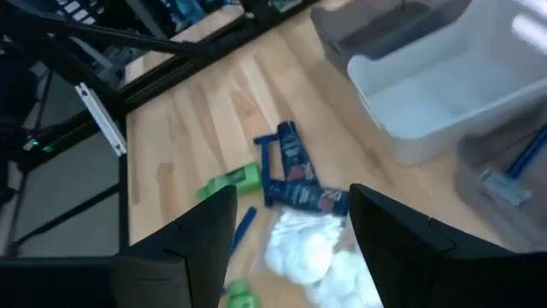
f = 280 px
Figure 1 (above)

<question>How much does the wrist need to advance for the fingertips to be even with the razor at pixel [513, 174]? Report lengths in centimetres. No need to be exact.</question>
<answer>around 16 centimetres</answer>
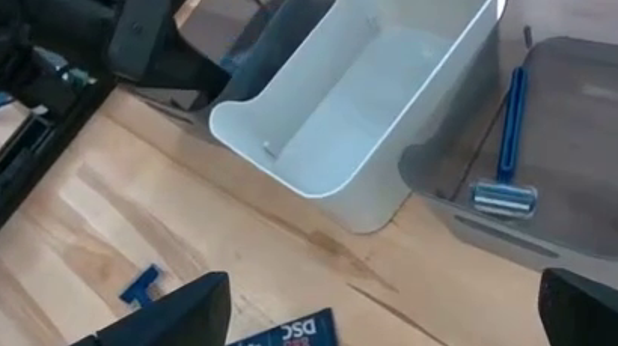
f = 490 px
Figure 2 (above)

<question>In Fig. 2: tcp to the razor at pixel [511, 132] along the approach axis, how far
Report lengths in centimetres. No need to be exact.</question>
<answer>around 24 centimetres</answer>
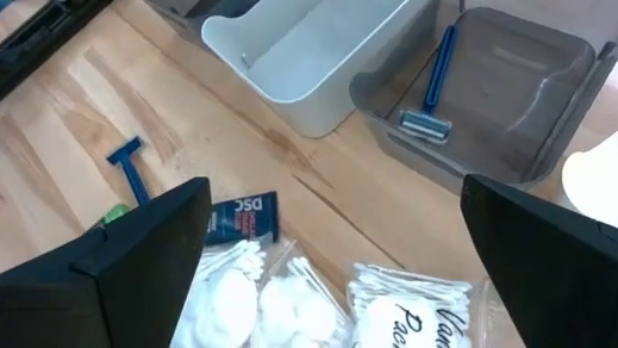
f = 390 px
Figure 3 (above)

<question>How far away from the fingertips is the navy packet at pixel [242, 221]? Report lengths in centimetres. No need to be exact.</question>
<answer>around 24 centimetres</answer>
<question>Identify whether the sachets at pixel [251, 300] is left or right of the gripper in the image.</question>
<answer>left</answer>
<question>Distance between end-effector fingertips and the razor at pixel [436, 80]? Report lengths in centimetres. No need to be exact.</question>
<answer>around 26 centimetres</answer>
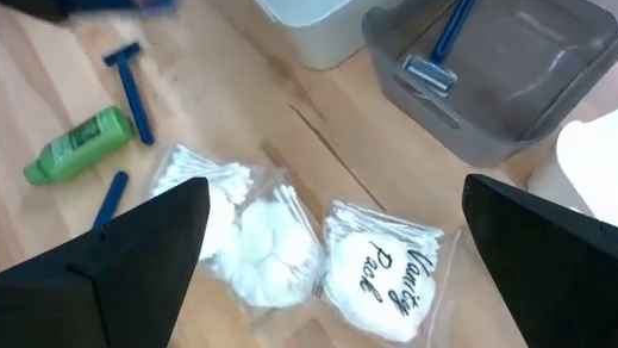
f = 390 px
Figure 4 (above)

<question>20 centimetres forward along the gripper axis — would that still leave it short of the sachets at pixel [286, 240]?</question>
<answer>no</answer>
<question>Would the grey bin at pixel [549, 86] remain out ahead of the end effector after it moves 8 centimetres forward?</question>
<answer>yes</answer>
